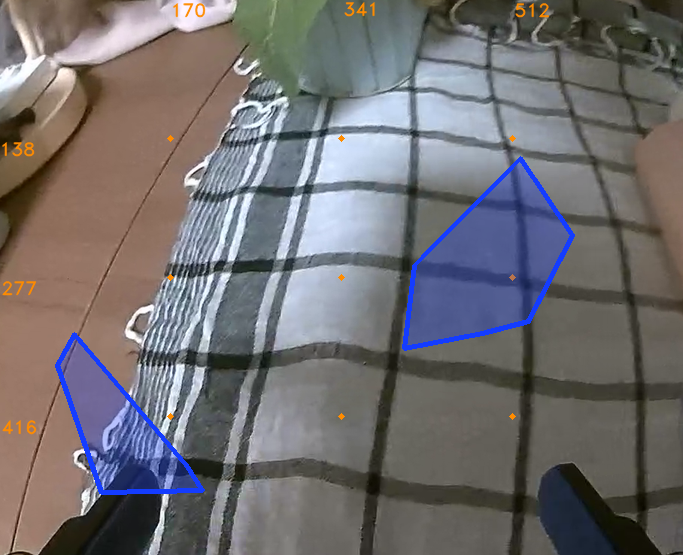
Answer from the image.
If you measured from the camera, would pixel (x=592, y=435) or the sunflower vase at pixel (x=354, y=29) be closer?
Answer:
pixel (x=592, y=435)
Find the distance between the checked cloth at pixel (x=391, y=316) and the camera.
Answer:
approx. 211 mm
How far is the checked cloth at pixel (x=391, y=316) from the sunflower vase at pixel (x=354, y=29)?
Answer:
approx. 183 mm
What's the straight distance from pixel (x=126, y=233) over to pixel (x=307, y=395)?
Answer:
approx. 165 mm
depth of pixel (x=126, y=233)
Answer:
approx. 271 mm
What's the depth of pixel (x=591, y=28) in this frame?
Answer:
approx. 334 mm
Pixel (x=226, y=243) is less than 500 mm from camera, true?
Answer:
yes
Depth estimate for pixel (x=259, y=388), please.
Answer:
approx. 198 mm
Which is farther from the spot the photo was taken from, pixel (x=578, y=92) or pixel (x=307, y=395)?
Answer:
pixel (x=578, y=92)
